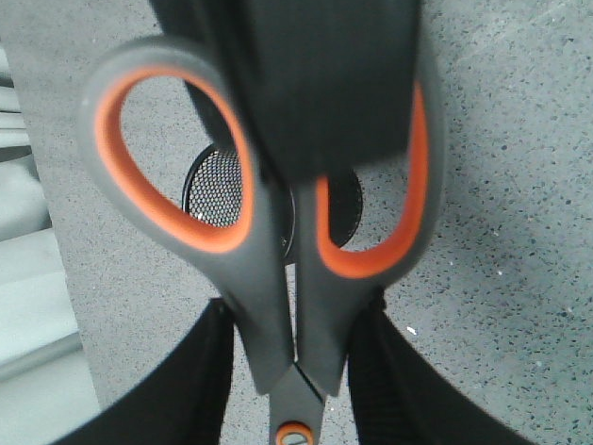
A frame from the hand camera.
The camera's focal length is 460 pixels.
ok so the spot at (x=509, y=366) and the spot at (x=306, y=313), which one is further away from the camera in this shot -> the spot at (x=509, y=366)
ok so the spot at (x=321, y=321) and the spot at (x=159, y=155), which one is further away from the camera in this shot -> the spot at (x=159, y=155)
ok so the spot at (x=502, y=19) and the spot at (x=40, y=57), which one is further away from the camera in this shot -> the spot at (x=40, y=57)
Let me know the depth of the spot at (x=70, y=266). -> approx. 54.1 cm
what's the real distance the spot at (x=306, y=313) to the spot at (x=70, y=266) -> approx. 50.1 cm
Kindly provide the distance between the spot at (x=502, y=19) and the spot at (x=159, y=155). -> approx. 31.3 cm
